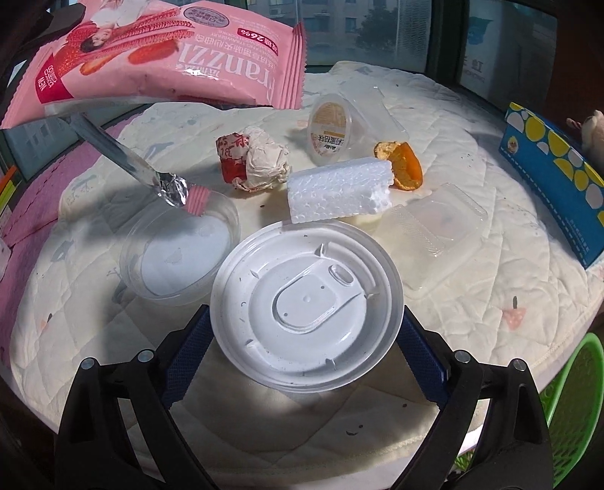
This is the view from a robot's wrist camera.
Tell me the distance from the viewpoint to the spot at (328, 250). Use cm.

13.5

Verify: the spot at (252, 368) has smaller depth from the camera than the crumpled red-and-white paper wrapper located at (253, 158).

Yes.

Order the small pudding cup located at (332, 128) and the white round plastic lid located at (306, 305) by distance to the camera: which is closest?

white round plastic lid

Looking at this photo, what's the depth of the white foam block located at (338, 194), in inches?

4.8

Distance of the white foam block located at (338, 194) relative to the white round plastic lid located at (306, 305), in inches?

2.5

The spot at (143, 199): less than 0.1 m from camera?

No.

